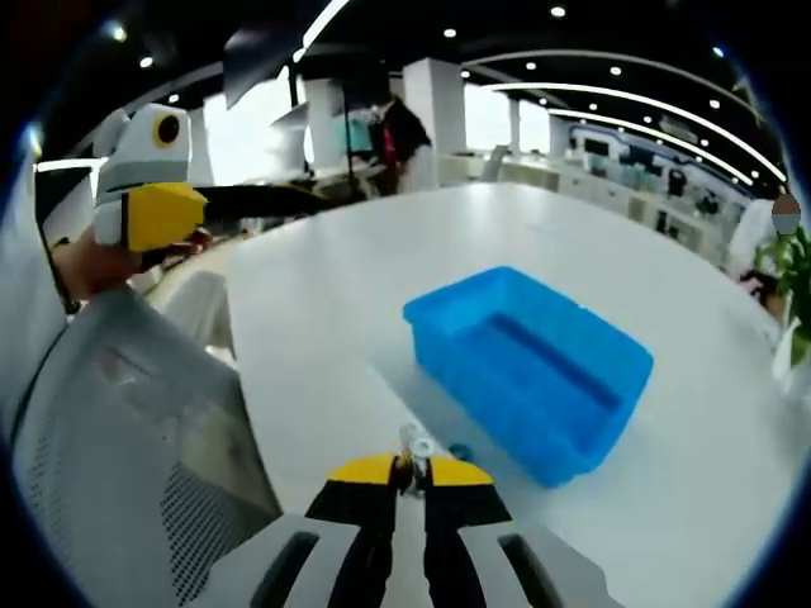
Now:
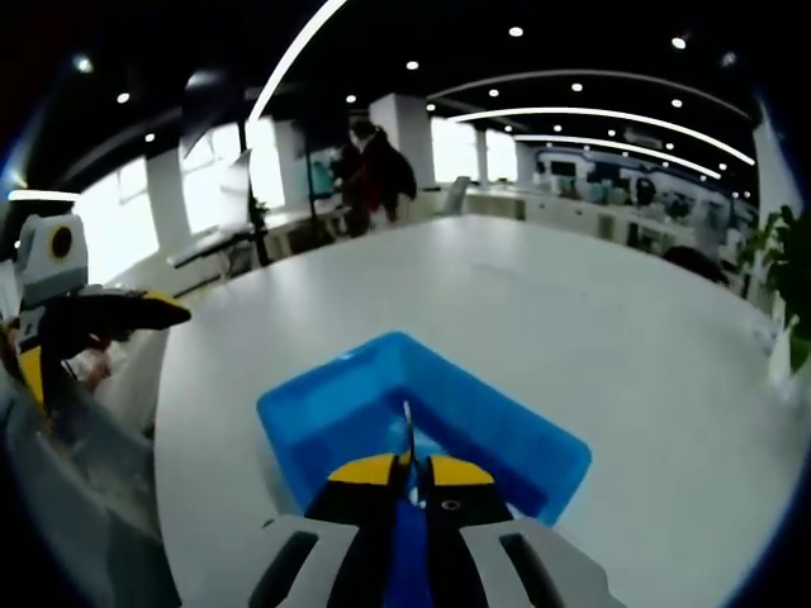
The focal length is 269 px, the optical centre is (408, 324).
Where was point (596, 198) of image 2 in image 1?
[628, 181]
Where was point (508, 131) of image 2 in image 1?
[543, 103]
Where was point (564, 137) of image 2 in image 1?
[599, 116]
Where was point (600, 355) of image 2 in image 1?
[639, 312]
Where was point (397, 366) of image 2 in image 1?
[502, 294]
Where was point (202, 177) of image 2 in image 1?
[229, 135]
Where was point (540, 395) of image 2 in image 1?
hidden
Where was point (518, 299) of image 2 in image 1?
[572, 260]
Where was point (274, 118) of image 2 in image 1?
[304, 77]
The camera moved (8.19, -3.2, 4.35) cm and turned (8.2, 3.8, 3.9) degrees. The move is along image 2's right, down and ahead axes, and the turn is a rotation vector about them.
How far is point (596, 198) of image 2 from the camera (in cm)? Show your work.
Same point in image 1: (628, 181)
Lens distortion: too large to triangulate
Depth ≈ 359.5 cm
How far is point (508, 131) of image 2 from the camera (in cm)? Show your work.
Same point in image 1: (543, 103)
Lens distortion: too large to triangulate
Depth ≈ 447.0 cm
